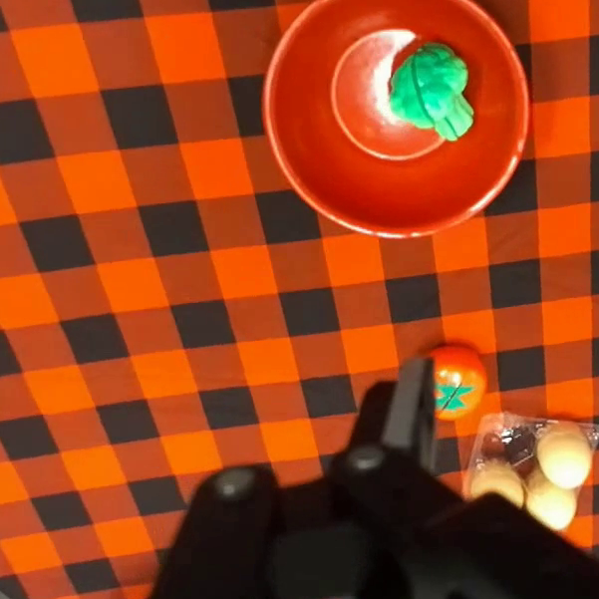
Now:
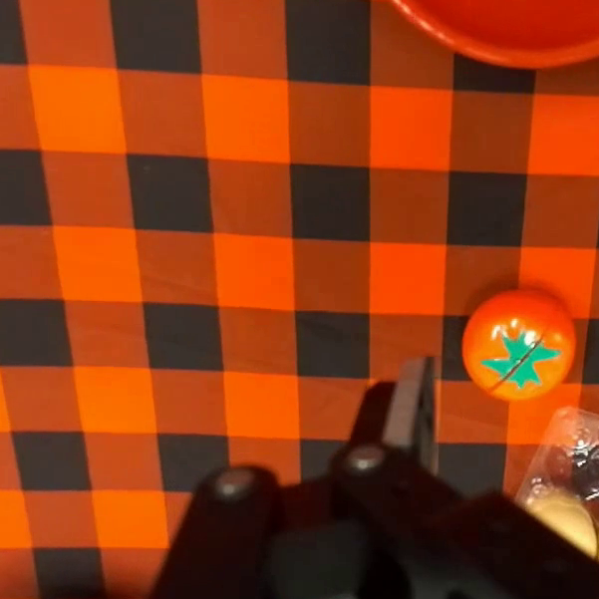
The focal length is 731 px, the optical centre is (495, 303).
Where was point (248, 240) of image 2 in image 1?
[260, 343]
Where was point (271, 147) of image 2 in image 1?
[264, 285]
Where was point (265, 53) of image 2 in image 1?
[249, 230]
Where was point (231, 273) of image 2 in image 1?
[253, 365]
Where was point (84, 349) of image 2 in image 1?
[165, 425]
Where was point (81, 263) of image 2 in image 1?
[153, 375]
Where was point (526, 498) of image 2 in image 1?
[473, 472]
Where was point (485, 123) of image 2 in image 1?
[403, 246]
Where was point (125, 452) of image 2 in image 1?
hidden
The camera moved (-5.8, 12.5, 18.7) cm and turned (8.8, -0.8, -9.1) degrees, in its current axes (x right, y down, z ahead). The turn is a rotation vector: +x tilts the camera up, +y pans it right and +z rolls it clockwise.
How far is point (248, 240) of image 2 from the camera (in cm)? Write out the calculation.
Same point in image 1: (260, 343)
Lens distortion: small
Without the rotation = (260, 343) rotated by (-8.8, 0.8, 9.1) degrees = (255, 419)
Parallax in y = 419 - 240 = 179 px
Pixels from centre = 419 - 303 = 116 px
Depth = (focal length * move down - pixels from centre * move ahead) / parallax = (731 * 12.5 - 116 * 18.7) / 179 = (9137.5 - 2169.2) / 179 = 6968.3 / 179 = 38.9 cm
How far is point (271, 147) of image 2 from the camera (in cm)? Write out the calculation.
Same point in image 1: (264, 285)
Lens distortion: small
Without the rotation = (264, 285) rotated by (-8.8, 0.8, 9.1) degrees = (271, 361)
Parallax in y = 361 - 147 = 214 px
Pixels from centre = 361 - 303 = 58 px
Depth = (focal length * move down - pixels from centre * move ahead) / parallax = (731 * 12.5 - 58 * 18.7) / 214 = (9137.5 - 1084.6) / 214 = 8052.9 / 214 = 37.6 cm
